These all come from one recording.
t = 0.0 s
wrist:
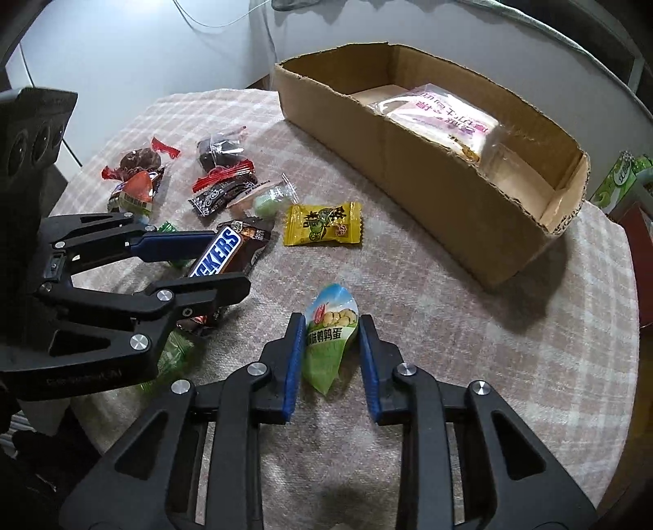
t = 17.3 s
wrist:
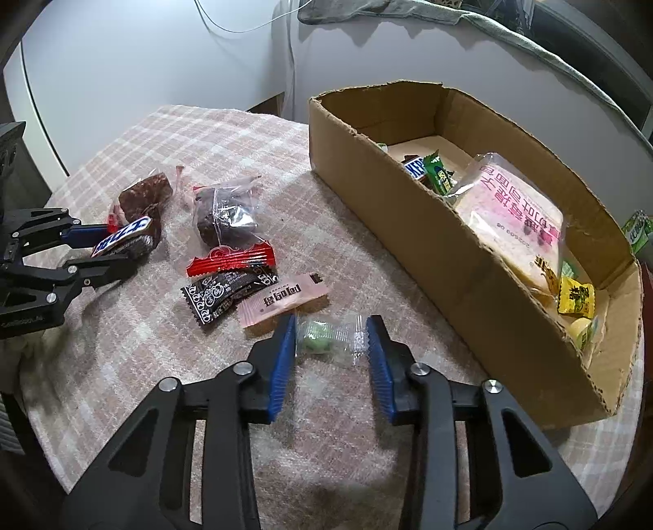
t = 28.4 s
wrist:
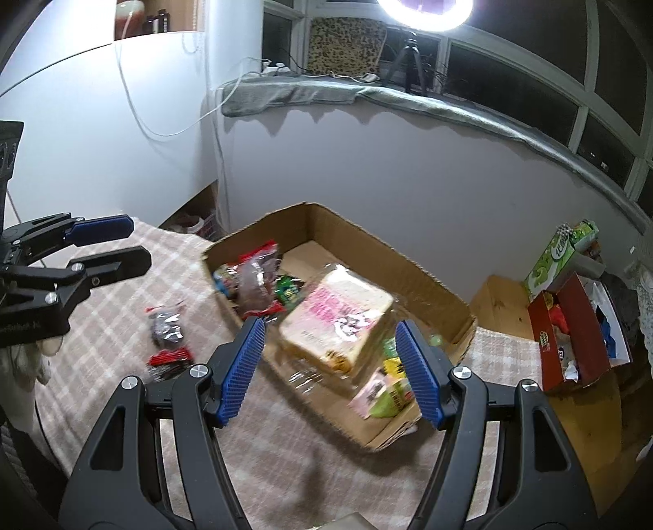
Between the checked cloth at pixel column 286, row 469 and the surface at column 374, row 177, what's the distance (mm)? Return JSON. {"result_mm": 627}
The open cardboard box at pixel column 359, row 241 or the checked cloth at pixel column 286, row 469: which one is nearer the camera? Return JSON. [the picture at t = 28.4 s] {"result": "checked cloth"}
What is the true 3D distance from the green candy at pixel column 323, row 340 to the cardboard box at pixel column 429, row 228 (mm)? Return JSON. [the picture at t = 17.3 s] {"result_mm": 72}
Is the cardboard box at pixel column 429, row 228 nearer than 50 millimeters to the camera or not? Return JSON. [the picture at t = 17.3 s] {"result": false}
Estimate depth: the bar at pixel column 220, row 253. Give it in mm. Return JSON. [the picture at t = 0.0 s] {"result_mm": 134}
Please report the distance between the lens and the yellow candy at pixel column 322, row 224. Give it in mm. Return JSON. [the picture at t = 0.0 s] {"result_mm": 149}
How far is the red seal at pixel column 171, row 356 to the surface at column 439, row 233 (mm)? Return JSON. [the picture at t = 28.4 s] {"result_mm": 680}
